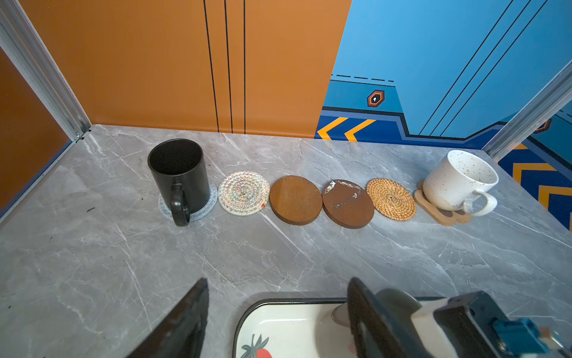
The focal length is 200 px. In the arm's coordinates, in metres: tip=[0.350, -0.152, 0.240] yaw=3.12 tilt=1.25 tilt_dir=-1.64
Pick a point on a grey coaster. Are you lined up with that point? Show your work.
Grey coaster: pixel (199, 214)
Where the gripper would land if it went straight down: (251, 352)
Error right in the picture ≈ -0.108 m
Error up in the picture ≈ 0.181 m
Picture right, in the arm's axes = (cos(yaw), sin(yaw)) = (cos(3.12), sin(3.12)) = (-1.000, 0.022)
Picture up, in the arm's axes = (-sin(yaw), cos(yaw)) = (-0.022, -1.000)
Move = error right · picture right + error up · picture up = -0.108 · (-1.000, 0.022) + 0.181 · (-0.022, -1.000) = (0.104, -0.183) m
Goal = tip + move = (0.350, -0.152) + (0.104, -0.183) = (0.454, -0.335) m
Length of the move = √(0.104² + (-0.183)²) = 0.210 m
Lined up (within 0.02 m)? 0.210 ≥ 0.02, so no
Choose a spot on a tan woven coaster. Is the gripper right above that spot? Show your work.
Tan woven coaster: pixel (394, 203)
Where the gripper would land if it went straight down: (251, 352)
Error right in the picture ≈ 0.290 m
Error up in the picture ≈ 0.233 m
Picture right, in the arm's axes = (cos(yaw), sin(yaw)) = (cos(3.12), sin(3.12)) = (-1.000, 0.022)
Picture up, in the arm's axes = (-sin(yaw), cos(yaw)) = (-0.022, -1.000)
Move = error right · picture right + error up · picture up = 0.290 · (-1.000, 0.022) + 0.233 · (-0.022, -1.000) = (-0.295, -0.227) m
Goal = tip + move = (0.350, -0.152) + (-0.295, -0.227) = (0.055, -0.379) m
Length of the move = √((-0.295)² + (-0.227)²) = 0.372 m
Lined up (within 0.02 m)? 0.372 ≥ 0.02, so no
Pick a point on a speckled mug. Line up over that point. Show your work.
Speckled mug: pixel (463, 177)
Where the gripper would land if it went straight down: (251, 352)
Error right in the picture ≈ 0.368 m
Error up in the picture ≈ 0.225 m
Picture right, in the arm's axes = (cos(yaw), sin(yaw)) = (cos(3.12), sin(3.12)) = (-1.000, 0.022)
Picture up, in the arm's axes = (-sin(yaw), cos(yaw)) = (-0.022, -1.000)
Move = error right · picture right + error up · picture up = 0.368 · (-1.000, 0.022) + 0.225 · (-0.022, -1.000) = (-0.373, -0.217) m
Goal = tip + move = (0.350, -0.152) + (-0.373, -0.217) = (-0.023, -0.369) m
Length of the move = √((-0.373)² + (-0.217)²) = 0.432 m
Lined up before the move (within 0.02 m)? 0.432 ≥ 0.02, so no
